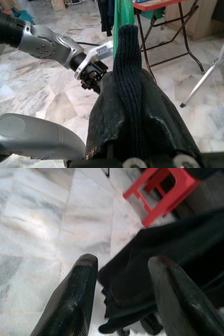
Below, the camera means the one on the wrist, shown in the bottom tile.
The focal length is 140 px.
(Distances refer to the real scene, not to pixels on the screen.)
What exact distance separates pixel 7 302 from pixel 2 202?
493 mm

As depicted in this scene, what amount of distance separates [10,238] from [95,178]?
2.435 ft

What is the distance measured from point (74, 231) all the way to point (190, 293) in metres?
0.832

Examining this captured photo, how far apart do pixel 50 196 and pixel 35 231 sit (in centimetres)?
26.5

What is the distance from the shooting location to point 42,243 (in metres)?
0.726

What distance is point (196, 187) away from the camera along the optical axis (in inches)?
42.23

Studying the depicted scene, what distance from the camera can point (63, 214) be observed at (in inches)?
33.26

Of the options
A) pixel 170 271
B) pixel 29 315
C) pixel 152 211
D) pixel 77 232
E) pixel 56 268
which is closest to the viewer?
pixel 170 271

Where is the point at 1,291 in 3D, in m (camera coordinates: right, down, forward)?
(-0.460, 0.161, 0.579)

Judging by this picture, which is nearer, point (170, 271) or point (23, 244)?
point (170, 271)

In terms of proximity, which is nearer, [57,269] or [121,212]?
[57,269]

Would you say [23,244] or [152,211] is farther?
[152,211]

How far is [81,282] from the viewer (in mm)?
62

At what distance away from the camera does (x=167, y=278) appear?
0.230 feet

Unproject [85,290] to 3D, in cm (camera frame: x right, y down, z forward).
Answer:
(-1.2, 1.7, 6.1)

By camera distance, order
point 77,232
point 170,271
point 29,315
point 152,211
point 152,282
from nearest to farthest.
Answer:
point 170,271, point 152,282, point 29,315, point 77,232, point 152,211

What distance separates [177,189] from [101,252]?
25.29 inches

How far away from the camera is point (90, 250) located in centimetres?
84.0

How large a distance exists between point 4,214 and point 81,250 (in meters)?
0.417

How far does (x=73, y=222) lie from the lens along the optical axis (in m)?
0.853

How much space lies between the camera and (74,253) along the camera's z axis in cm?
78.6

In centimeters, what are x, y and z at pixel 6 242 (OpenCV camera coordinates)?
(-49.6, -4.5, 65.4)

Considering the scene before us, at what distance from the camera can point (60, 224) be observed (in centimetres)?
81.3
